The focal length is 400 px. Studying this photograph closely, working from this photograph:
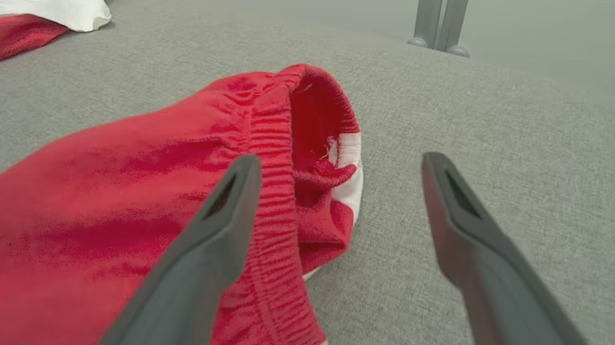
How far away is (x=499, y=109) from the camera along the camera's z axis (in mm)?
289

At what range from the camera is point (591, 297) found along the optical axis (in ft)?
0.594

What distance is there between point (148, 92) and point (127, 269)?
0.203 metres

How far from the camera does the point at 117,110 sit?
290 millimetres

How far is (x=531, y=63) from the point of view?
597 mm

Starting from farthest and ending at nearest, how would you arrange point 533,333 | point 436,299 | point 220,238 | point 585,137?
point 585,137
point 436,299
point 220,238
point 533,333

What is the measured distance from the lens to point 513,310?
0.221 feet

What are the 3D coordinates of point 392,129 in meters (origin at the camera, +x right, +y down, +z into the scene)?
(0.057, -0.029, 0.267)

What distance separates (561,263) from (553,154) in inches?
3.39

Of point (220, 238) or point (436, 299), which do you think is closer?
point (220, 238)

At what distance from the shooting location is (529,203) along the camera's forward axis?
21.9 centimetres

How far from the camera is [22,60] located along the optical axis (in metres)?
0.349

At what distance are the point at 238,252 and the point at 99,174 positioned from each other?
2.93 inches

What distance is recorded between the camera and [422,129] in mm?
267

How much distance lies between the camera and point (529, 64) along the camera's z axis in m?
0.601

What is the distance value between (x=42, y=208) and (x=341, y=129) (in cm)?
12.5

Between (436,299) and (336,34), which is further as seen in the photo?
(336,34)

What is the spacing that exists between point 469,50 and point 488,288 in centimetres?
64.7

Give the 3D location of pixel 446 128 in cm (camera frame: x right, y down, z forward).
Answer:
(9.4, -3.0, 26.7)

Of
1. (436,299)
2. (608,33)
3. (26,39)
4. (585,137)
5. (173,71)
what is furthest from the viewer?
(608,33)

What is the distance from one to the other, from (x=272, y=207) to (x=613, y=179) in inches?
8.68

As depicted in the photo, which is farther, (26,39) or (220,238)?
(26,39)

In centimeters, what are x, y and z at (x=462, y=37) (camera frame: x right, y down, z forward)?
(25.2, -22.0, 62.8)
